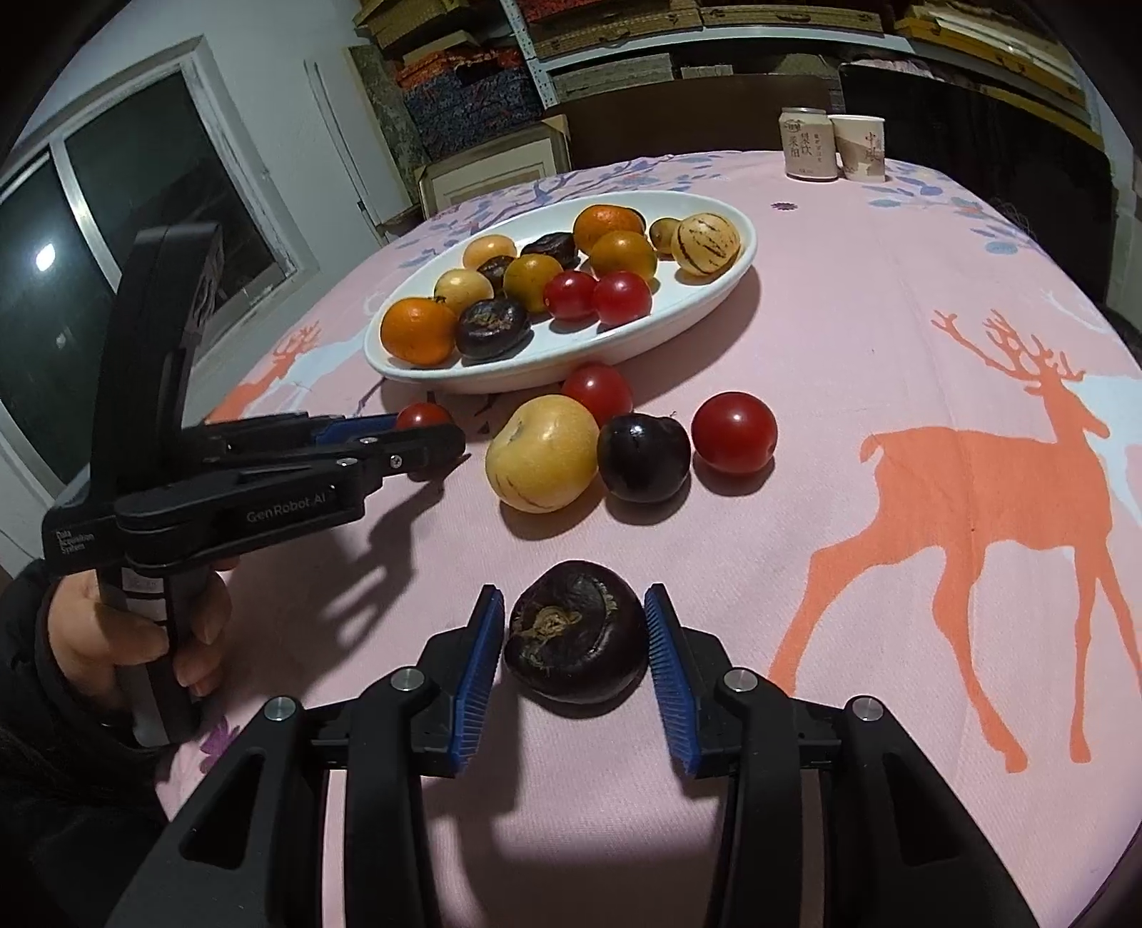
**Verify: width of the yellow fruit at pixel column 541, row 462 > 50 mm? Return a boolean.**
false

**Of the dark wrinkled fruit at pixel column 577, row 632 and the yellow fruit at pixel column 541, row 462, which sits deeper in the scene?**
the yellow fruit

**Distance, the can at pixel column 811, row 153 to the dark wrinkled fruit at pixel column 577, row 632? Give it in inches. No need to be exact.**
approximately 21 in

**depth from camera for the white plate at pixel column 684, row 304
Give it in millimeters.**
approximately 165 mm

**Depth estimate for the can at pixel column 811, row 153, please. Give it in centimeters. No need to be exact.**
approximately 33 cm

